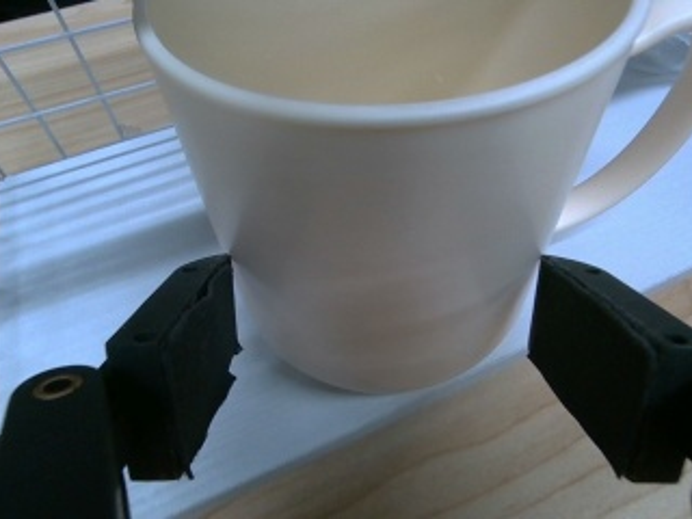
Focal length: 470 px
Operator: Compute the depth of the cream mug at (388, 204) in camera coordinates. Roughly is fine.
Robot: 0.06 m.
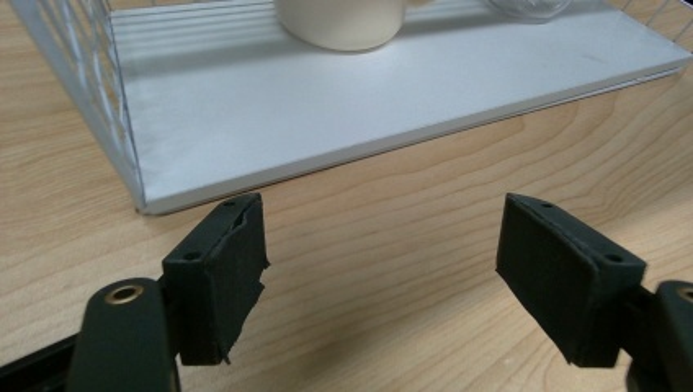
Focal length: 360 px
Operator: Compute the depth of the cream mug at (344, 20) in camera coordinates. Roughly is fine.
Robot: 0.20 m.
